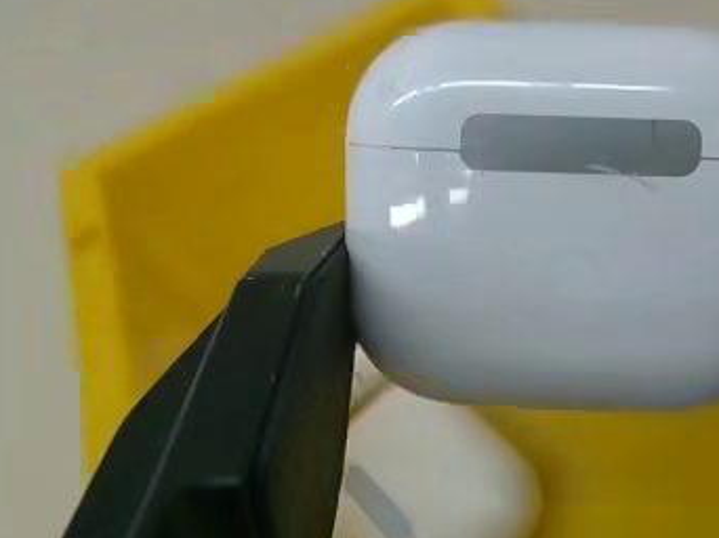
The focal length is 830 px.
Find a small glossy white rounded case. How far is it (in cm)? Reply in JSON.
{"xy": [574, 194], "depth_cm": 8.4}
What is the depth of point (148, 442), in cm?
6.4
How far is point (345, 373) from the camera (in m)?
0.093
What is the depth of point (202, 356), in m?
0.072
